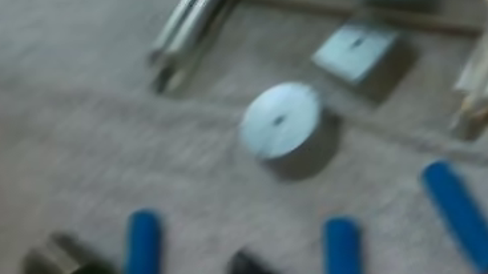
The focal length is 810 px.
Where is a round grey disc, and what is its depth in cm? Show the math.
Position in the image: (289, 131)
Edge pixels: (258, 97), (325, 164)
Span in the image = √((325 − 258)² + (164 − 97)²) = 95 px
Physical span ≈ 5.6 cm
Depth = focal length × physical span / span in the image = 810 × 5.6 / 95 = 47.7 cm
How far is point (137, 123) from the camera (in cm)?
55.0
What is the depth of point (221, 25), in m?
0.565
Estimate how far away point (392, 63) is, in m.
0.458
